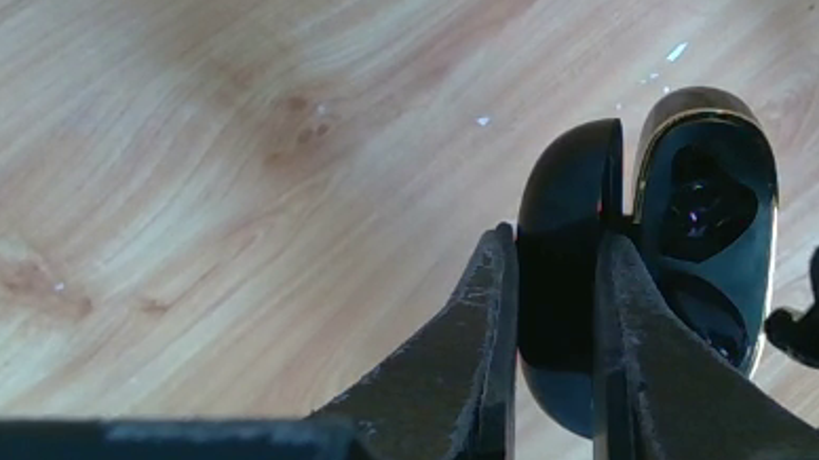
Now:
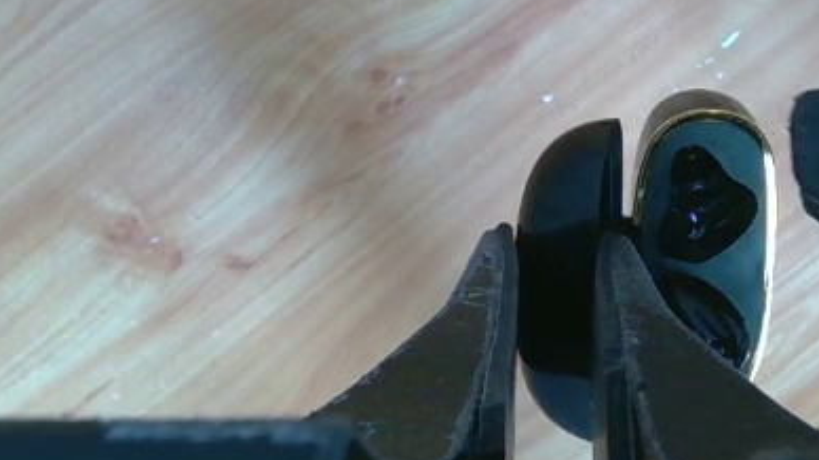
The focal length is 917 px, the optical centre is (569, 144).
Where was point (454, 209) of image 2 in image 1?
[389, 238]
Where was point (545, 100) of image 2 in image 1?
[481, 123]
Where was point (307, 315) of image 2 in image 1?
[232, 356]
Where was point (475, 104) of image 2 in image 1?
[405, 130]
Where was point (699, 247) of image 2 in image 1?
moved
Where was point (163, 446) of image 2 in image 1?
on the gripper
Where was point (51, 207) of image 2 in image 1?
out of view
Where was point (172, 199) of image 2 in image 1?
[76, 243]
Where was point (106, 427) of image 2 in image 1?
on the gripper
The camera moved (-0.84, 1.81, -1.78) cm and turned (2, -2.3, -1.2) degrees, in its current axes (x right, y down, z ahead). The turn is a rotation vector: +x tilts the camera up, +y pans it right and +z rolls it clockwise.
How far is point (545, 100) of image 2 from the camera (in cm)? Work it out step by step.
In image 1: (481, 123)
Lens distortion: small
Corrected for the turn = (481, 123) rotated by (-2, 2.3, 1.2) degrees = (518, 154)
Shift in y = 154 - 100 = 54 px
Pixels from centre = 154 - 144 = 10 px
Depth = (focal length * move down - pixels from centre * move ahead) / shift = (917 * 1.81 - 10 * (-1.78)) / 54 = (1659.77 - (-17.8)) / 54 = 1677.57 / 54 = 31.1 cm
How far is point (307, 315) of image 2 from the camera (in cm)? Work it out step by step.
In image 1: (232, 356)
Lens distortion: small
Corrected for the turn = (232, 356) rotated by (-2, 2.3, 1.2) degrees = (266, 380)
Shift in y = 380 - 315 = 65 px
Pixels from centre = 380 - 144 = 236 px
Depth = (focal length * move down - pixels from centre * move ahead) / shift = (917 * 1.81 - 236 * (-1.78)) / 65 = (1659.77 - (-420.08)) / 65 = 2079.85 / 65 = 32.0 cm
